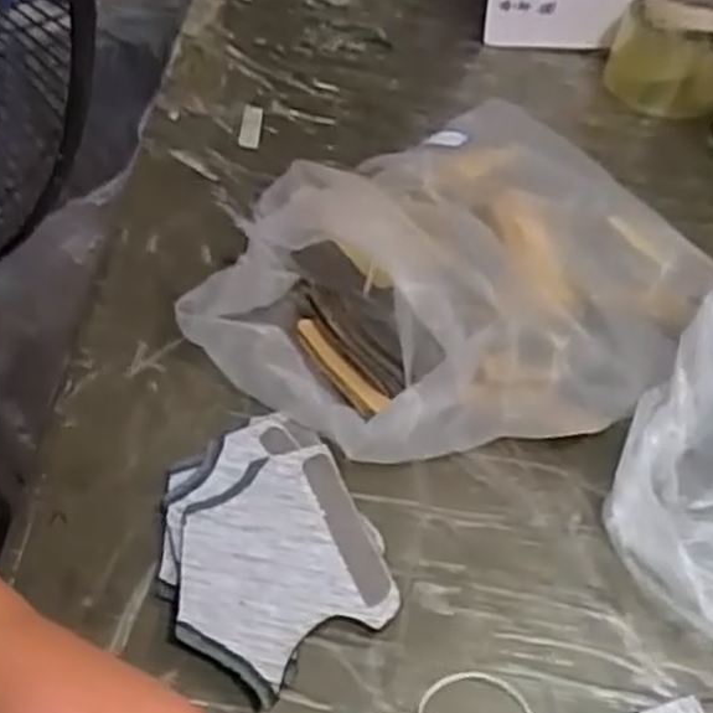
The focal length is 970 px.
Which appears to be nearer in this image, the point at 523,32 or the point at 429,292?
the point at 429,292

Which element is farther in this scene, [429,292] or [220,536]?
[429,292]

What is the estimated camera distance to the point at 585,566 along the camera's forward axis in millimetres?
504

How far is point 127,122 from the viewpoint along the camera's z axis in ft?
4.356

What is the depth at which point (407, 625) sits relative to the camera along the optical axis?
461 millimetres

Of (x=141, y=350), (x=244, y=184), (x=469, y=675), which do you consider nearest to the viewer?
(x=469, y=675)

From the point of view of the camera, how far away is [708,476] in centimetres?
53.1

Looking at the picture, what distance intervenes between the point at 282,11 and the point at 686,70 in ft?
1.144

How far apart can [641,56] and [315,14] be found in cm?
28.7

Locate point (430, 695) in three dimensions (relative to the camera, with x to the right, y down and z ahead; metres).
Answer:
(0.033, 0.153, 0.432)

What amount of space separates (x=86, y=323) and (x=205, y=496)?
151 mm

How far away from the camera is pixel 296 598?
45.1 centimetres

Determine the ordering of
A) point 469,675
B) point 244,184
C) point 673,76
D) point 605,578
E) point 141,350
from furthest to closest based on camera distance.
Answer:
point 673,76 > point 244,184 > point 141,350 > point 605,578 > point 469,675

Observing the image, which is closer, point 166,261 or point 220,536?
point 220,536

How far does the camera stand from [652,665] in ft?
1.540

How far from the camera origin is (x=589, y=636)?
475mm

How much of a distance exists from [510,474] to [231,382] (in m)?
0.163

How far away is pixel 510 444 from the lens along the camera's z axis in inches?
21.50

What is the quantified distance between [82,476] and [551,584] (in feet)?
0.798

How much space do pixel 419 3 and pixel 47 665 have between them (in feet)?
2.639

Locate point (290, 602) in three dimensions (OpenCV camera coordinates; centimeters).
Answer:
(-3.1, 11.6, 44.8)

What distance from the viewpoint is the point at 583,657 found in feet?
1.530

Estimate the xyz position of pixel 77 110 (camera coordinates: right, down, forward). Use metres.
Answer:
(-0.120, -0.105, 0.414)
